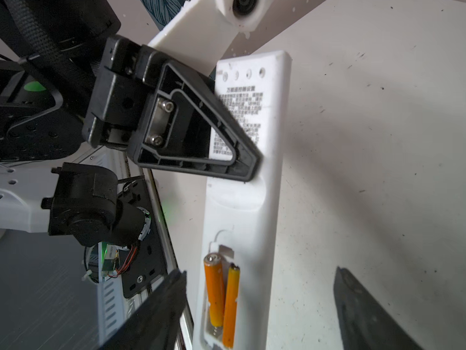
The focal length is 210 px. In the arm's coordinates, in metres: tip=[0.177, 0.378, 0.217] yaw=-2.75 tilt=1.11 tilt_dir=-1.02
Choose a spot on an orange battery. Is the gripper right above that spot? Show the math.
Orange battery: pixel (213, 268)
Going straight down, the gripper lands at: (275, 286)
Offset right in the image ≈ -0.027 m
Offset up in the image ≈ 0.007 m
Image right, in the arm's axes = (cos(yaw), sin(yaw)) = (cos(-2.75), sin(-2.75)) = (-0.924, -0.382)
Image up, in the arm's axes = (-sin(yaw), cos(yaw)) = (0.382, -0.924)
Move = offset right · image right + offset up · image up = -0.027 · (-0.924, -0.382) + 0.007 · (0.382, -0.924) = (0.028, 0.004) m
Target = tip + move = (0.177, 0.378) + (0.028, 0.004) = (0.205, 0.382) m
Length of the move = √(0.028² + 0.004²) = 0.028 m
Lined up (within 0.02 m)? 0.028 ≥ 0.02, so no
